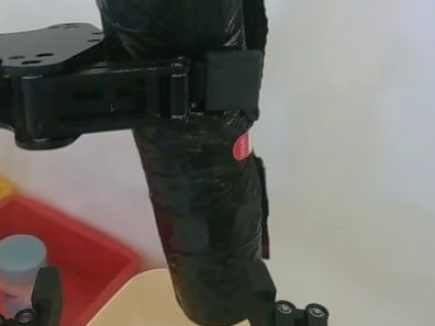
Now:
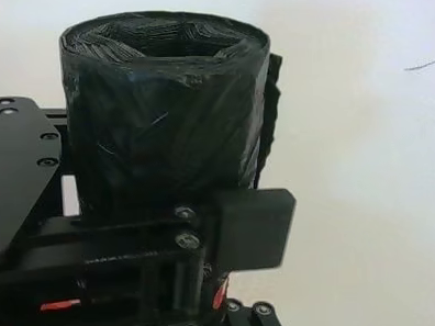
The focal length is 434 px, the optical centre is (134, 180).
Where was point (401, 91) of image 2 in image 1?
out of view
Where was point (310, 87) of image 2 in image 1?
[347, 34]
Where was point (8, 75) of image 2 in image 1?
hidden
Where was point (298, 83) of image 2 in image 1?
[336, 32]
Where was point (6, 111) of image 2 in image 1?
[69, 28]
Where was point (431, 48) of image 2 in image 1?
out of view
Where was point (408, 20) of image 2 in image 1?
out of view
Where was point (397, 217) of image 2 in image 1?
out of view
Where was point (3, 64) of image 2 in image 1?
hidden
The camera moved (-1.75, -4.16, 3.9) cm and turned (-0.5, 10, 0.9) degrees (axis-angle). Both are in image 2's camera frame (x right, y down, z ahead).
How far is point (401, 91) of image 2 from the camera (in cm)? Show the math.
Same point in image 1: out of view, so can't triangulate
Depth ≈ 22.5 cm
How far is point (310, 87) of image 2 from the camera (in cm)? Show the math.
Same point in image 1: (347, 34)
Lens distortion: small
Without the rotation = (347, 34) rotated by (0.5, -10, -0.9) degrees = (258, 37)
Shift in x = 258 - 310 = -52 px
Pixels from centre = 258 - 134 = 124 px
Depth = (focal length * move right - pixels from centre * move ahead) / shift = (434 * (-1.75) - 124 * 3.9) / (-52) = (-759.5 - 483.6) / (-52) = -1243.1 / (-52) = 23.9 cm
